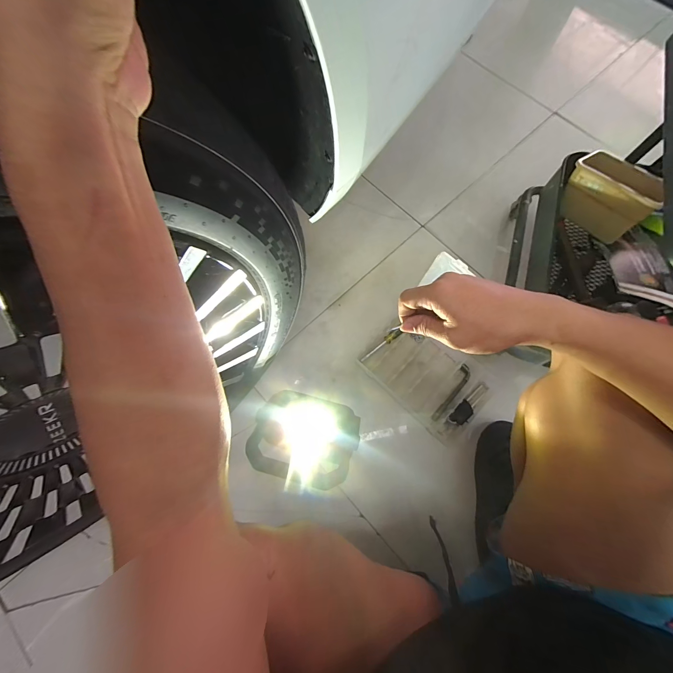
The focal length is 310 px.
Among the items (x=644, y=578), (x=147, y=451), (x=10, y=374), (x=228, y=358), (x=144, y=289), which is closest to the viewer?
(x=144, y=289)

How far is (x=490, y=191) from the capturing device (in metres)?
0.862

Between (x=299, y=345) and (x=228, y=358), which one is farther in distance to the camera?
(x=299, y=345)

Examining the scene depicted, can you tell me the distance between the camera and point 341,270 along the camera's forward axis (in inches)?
31.58

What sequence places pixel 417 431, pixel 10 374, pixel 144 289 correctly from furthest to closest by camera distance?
pixel 417 431, pixel 10 374, pixel 144 289

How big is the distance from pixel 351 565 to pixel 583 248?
74.2 centimetres

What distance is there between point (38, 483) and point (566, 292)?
2.992 ft

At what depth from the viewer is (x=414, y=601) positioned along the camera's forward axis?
34.3 centimetres

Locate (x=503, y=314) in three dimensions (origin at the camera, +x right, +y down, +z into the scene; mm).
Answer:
(149, -19, 275)

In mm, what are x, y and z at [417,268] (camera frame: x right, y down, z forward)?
(211, -178, 801)

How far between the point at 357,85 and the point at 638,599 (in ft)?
3.422

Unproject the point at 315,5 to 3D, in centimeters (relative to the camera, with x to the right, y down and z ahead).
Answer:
(-4.6, -72.1, 67.0)

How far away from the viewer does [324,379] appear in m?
0.729

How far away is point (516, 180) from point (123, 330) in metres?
1.031

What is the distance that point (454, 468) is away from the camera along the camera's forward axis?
0.645 metres

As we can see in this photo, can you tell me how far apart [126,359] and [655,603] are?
509 millimetres

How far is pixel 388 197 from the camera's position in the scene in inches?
33.70

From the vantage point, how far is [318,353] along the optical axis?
76.1cm

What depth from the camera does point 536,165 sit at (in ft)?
2.877

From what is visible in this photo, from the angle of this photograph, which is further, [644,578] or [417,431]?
[417,431]

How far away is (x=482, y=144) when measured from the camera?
89.4cm

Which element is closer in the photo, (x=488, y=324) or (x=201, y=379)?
(x=201, y=379)

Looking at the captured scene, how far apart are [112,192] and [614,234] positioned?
81.4cm
